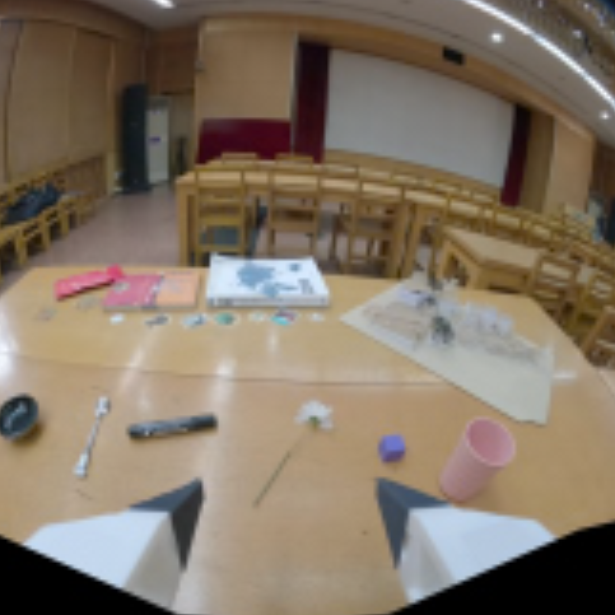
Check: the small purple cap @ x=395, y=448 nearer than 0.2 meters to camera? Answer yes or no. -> No
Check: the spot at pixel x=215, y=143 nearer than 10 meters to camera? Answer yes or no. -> Yes
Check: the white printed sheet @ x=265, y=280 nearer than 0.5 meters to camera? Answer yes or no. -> No
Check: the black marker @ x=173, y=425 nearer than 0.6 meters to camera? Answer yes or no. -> Yes
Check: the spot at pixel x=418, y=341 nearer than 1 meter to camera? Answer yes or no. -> Yes
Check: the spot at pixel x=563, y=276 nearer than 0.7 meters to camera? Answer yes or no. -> No
